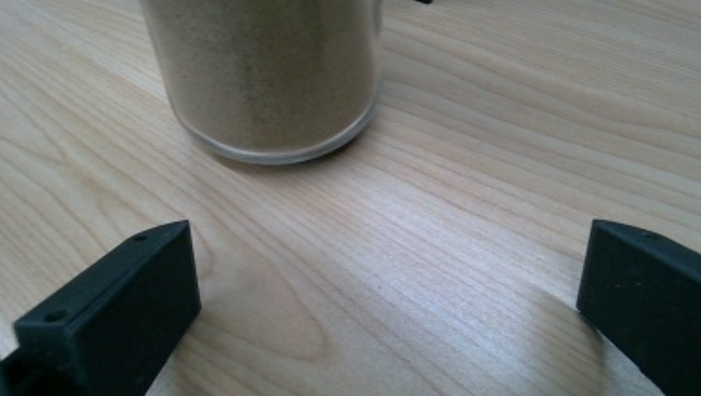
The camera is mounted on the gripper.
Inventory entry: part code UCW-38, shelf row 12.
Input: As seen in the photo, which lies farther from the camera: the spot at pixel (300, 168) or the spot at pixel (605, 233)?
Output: The spot at pixel (300, 168)
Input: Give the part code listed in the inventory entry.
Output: The part code is UCW-38.
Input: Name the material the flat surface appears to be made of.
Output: Wood or wood-look laminate
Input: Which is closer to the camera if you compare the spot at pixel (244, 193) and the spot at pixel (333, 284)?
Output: The spot at pixel (333, 284)
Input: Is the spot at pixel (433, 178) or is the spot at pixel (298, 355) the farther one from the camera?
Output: The spot at pixel (433, 178)
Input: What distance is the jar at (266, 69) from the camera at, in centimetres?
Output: About 11.1 cm
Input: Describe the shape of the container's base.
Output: The container's base is round.
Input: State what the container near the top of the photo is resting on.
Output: The container is resting on a light surface with a wood-grain pattern.
